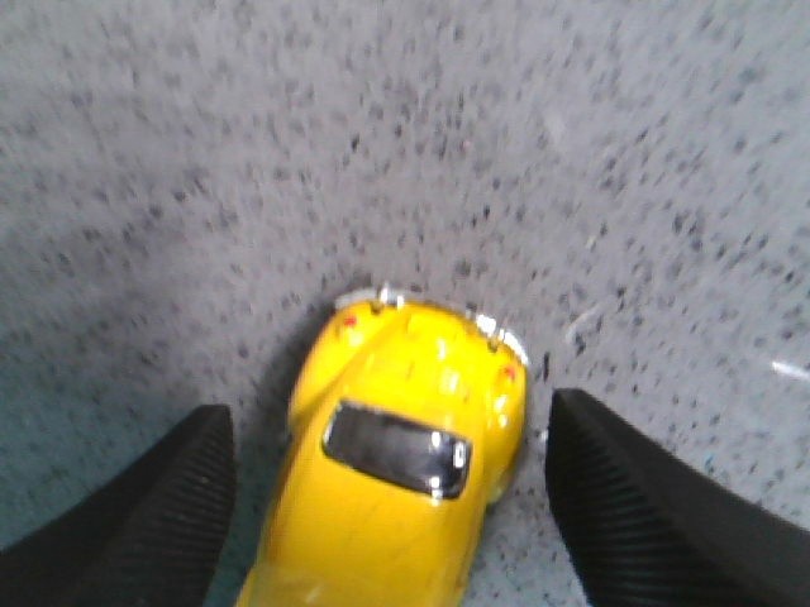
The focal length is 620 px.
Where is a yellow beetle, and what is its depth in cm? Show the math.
Position in the image: (409, 404)
Edges: (293, 441), (498, 496)
Size in the image = sqrt((498 - 293)**2 + (496 - 441)**2) = 212 px
Real size ~ 4.2 cm
Depth = focal length * real size / size in the image = 620 * 4.2 / 212 = 12.3 cm
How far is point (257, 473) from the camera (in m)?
0.151
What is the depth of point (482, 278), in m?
0.134
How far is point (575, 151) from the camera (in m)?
0.126
